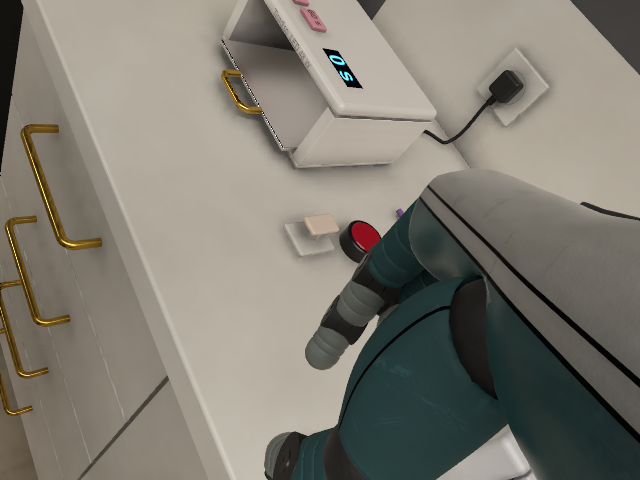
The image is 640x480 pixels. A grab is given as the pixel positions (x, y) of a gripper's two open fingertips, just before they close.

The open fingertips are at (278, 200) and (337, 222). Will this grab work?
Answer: No

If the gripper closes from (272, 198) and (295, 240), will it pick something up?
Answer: No

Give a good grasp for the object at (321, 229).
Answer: [[301, 219], [320, 254]]

